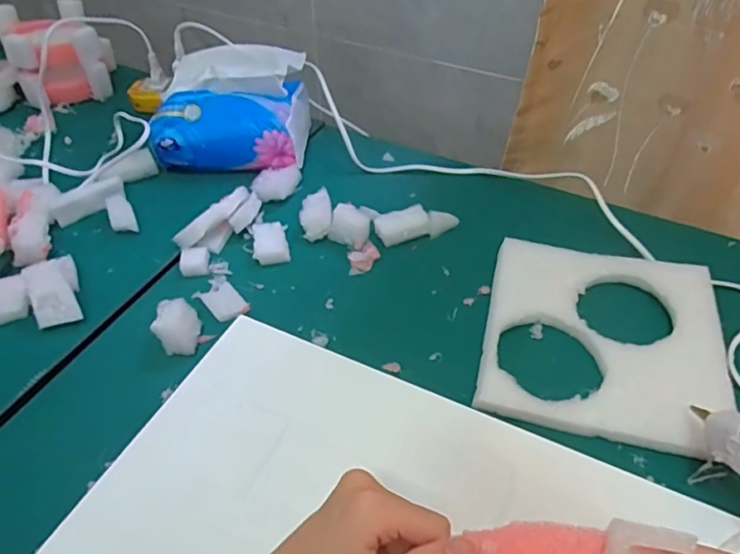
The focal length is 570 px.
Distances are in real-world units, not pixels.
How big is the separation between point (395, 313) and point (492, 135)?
0.371 meters

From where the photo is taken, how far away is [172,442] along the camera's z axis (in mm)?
392

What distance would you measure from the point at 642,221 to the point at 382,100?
402 millimetres

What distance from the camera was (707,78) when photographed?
585mm

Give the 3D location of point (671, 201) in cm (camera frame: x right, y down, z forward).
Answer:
(35.1, -8.7, 66.5)

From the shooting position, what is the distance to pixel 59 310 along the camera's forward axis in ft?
1.541

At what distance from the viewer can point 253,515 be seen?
1.271 feet

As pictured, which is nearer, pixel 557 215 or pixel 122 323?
pixel 122 323

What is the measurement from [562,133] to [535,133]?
0.032 metres

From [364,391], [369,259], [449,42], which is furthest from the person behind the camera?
[449,42]

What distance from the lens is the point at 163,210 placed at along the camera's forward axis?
581 millimetres

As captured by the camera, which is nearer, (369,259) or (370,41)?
(369,259)

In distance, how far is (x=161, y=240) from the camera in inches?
21.37

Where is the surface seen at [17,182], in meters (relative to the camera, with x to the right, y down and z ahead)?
(-0.371, -0.099, 0.602)

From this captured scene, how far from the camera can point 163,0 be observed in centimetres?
90.2

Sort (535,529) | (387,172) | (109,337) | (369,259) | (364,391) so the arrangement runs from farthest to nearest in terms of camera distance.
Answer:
(387,172)
(369,259)
(109,337)
(364,391)
(535,529)

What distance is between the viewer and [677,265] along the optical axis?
50.0cm

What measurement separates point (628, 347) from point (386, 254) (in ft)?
0.726

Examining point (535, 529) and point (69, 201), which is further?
point (69, 201)

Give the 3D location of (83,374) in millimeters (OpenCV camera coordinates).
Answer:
(-236, 80, 471)

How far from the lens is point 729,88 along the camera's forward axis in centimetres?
57.3

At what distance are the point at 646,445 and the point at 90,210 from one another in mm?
540

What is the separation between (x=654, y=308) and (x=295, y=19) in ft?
1.955
